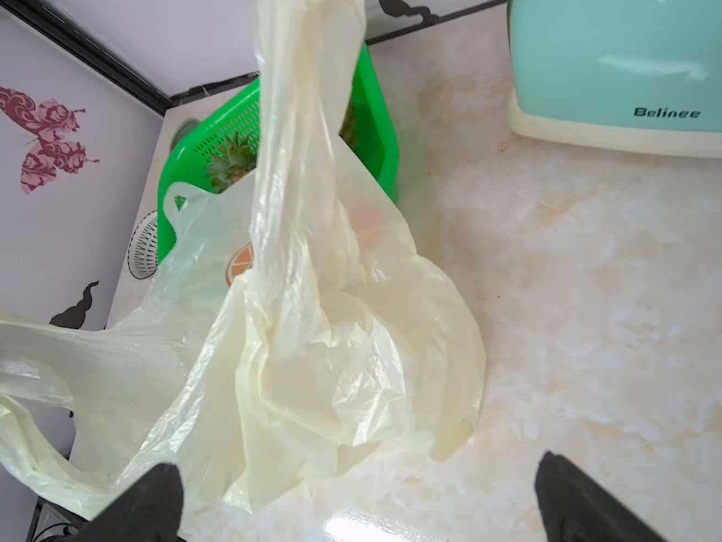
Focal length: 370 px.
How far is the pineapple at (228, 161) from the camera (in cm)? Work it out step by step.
Physical size: about 7.9 cm
Edge pixels: (209, 176), (251, 145)
Size in the image = sqrt((251 - 209)^2 + (176 - 145)^2) = 52 px
Distance from the camera = focal length * physical size / size in the image = 370 * 7.9 / 52 = 56.2 cm
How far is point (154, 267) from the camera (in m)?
0.66
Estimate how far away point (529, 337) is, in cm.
36.5
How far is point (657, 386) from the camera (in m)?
0.31
